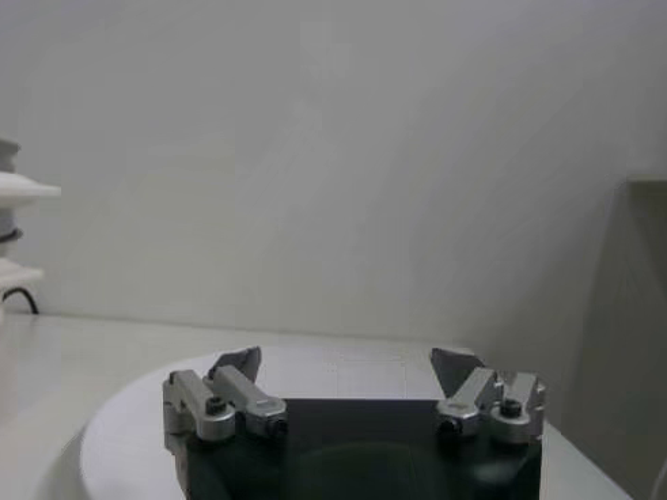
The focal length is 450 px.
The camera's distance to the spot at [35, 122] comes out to 59.6cm.
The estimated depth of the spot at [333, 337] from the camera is 66.7cm.
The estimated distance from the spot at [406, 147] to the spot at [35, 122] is 50.9cm.
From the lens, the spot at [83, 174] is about 60.9cm away.
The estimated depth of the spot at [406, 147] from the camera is 65.2cm.
